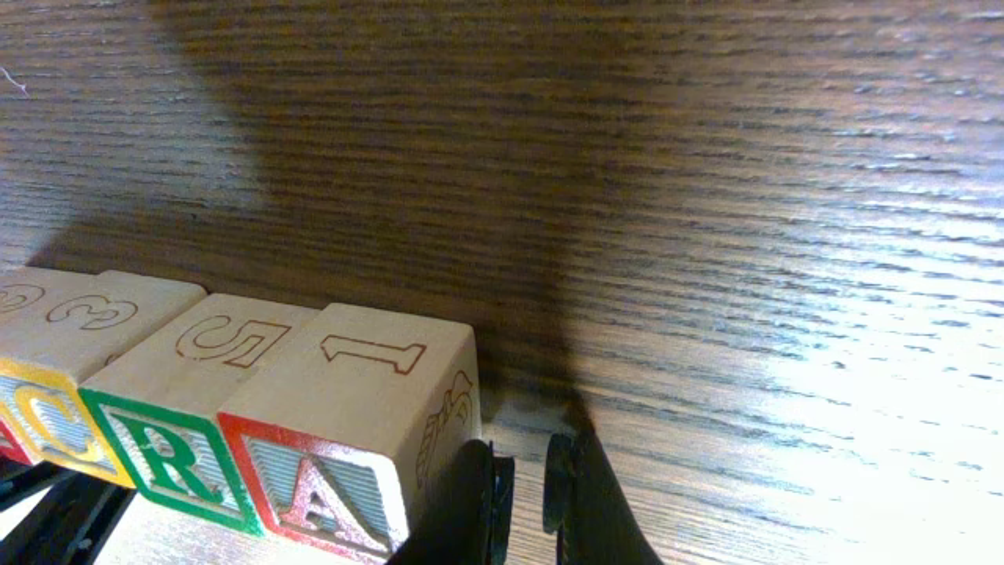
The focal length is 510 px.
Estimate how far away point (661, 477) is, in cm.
9.4
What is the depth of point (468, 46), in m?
0.067
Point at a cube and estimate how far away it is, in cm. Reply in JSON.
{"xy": [350, 422], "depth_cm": 7.2}
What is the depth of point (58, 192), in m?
0.107
